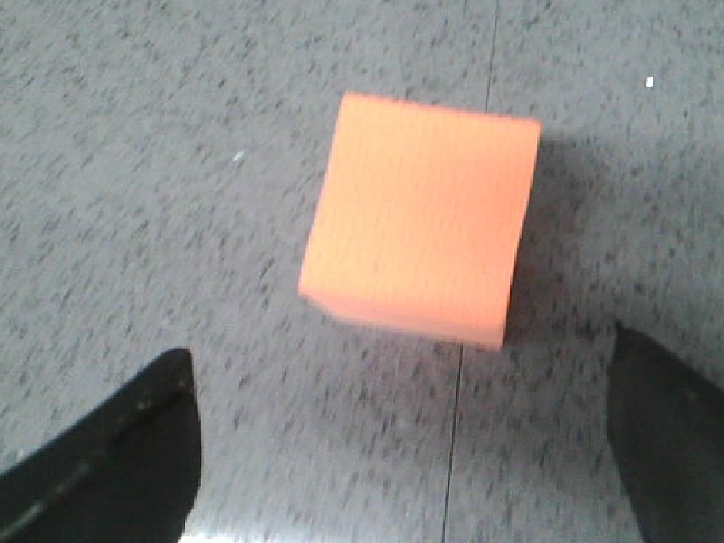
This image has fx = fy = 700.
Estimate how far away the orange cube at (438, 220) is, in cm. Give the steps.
True span ≈ 5.8 cm
Endpoints: (320, 198), (519, 235)
Apparent span = √((519 - 320)² + (235 - 198)²) = 202 px
Depth = focal length × true span / apparent span = 700 × 5.8 / 202 = 20.1 cm
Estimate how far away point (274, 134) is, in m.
0.282
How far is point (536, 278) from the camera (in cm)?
25.4
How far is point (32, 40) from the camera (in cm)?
30.7
